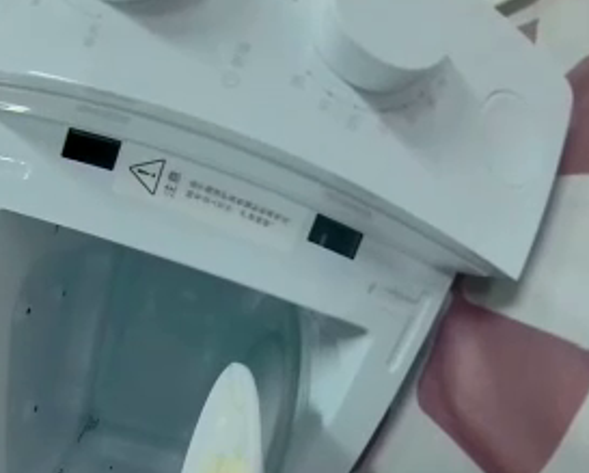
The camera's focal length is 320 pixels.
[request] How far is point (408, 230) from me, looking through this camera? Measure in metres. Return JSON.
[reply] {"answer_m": 0.117}
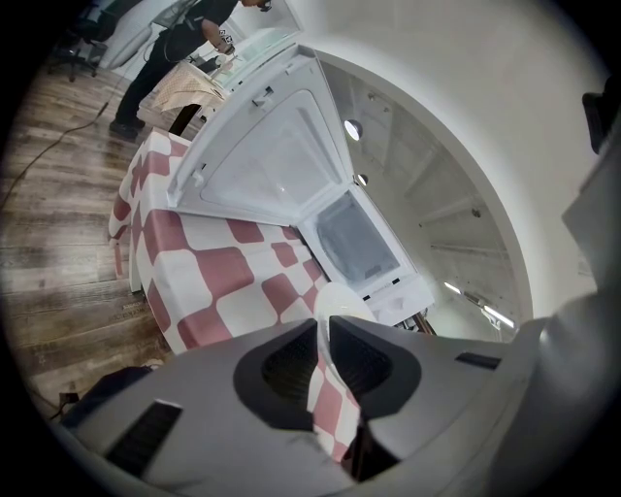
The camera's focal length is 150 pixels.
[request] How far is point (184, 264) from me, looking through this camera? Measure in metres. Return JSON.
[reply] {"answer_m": 0.145}
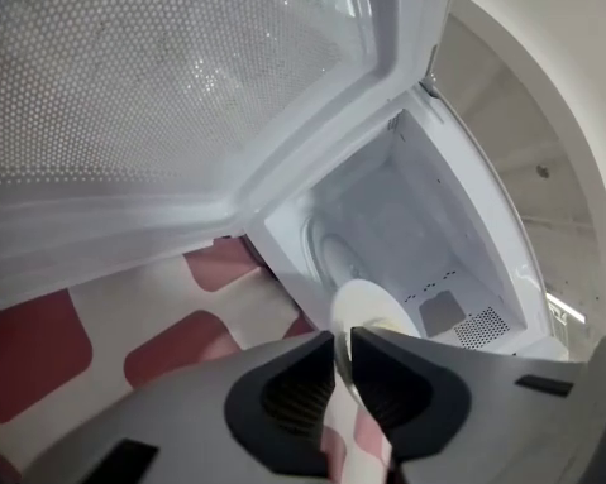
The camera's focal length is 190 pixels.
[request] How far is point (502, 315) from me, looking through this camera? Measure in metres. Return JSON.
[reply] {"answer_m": 0.162}
